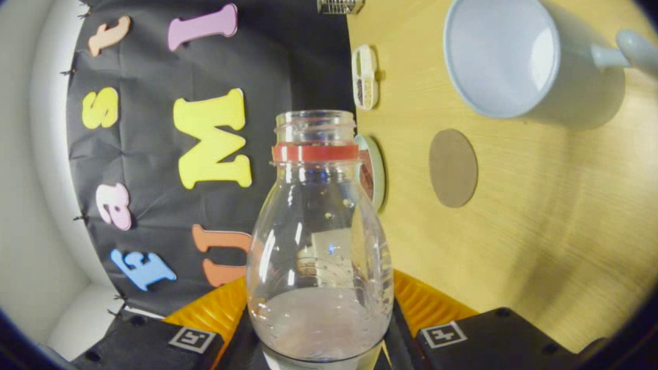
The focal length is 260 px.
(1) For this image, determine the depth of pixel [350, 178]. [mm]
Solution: 91
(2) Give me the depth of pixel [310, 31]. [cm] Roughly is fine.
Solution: 69
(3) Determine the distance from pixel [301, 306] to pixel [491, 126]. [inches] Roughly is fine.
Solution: 8
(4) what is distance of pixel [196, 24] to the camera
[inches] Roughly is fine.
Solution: 26
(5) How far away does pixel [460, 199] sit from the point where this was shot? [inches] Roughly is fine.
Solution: 10
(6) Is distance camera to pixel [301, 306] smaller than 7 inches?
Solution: Yes
